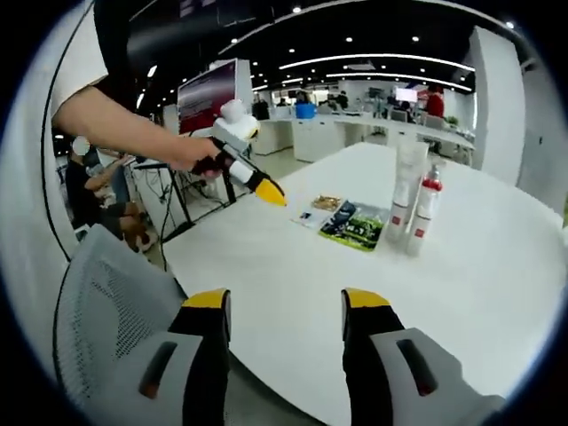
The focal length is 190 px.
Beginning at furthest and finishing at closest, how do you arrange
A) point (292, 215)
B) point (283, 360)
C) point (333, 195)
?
point (333, 195)
point (292, 215)
point (283, 360)

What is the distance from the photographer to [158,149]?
0.772 ft

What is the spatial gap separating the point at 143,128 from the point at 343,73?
583.2cm

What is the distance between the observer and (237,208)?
0.488 meters

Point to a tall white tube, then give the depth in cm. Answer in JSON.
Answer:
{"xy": [406, 182], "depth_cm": 25.8}

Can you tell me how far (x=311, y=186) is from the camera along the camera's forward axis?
0.548 m

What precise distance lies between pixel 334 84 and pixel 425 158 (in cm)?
557.1

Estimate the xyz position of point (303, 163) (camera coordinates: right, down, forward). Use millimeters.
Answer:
(283, -749, 3002)

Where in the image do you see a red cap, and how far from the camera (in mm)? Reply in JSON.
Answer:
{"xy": [431, 184], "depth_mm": 229}

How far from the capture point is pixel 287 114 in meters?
3.074

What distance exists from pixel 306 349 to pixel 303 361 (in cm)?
1.7

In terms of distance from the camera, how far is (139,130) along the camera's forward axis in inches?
8.34

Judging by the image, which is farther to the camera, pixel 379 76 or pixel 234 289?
pixel 379 76

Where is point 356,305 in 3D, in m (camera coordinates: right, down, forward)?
(0.035, 0.048, 0.081)

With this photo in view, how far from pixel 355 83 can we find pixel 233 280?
227.04 inches

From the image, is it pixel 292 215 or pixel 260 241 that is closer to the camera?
pixel 260 241

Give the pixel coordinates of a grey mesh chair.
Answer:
(106, 302)

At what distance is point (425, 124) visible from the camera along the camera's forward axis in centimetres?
246.3

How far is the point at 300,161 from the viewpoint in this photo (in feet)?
10.337

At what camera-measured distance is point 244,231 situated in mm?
399
